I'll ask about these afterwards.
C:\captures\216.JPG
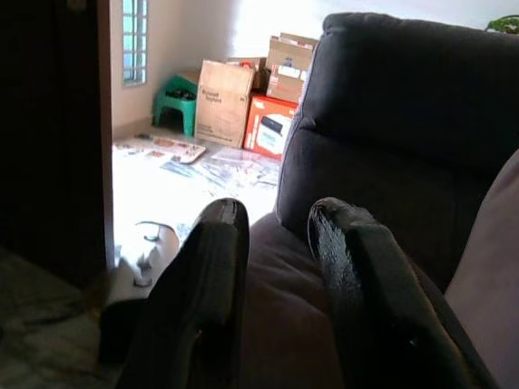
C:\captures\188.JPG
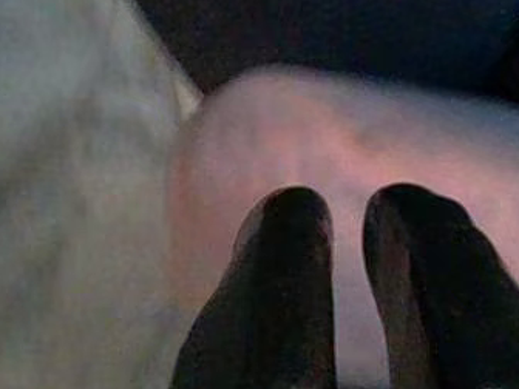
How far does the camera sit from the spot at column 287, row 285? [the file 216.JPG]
Approximately 515 mm
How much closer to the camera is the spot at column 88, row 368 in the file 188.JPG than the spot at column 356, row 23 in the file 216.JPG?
91 mm
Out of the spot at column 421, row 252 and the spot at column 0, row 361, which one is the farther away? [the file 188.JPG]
The spot at column 0, row 361
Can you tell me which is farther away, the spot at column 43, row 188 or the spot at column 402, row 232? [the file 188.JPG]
The spot at column 43, row 188
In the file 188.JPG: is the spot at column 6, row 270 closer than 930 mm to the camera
Yes
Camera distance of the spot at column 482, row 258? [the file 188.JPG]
Approximately 72 mm
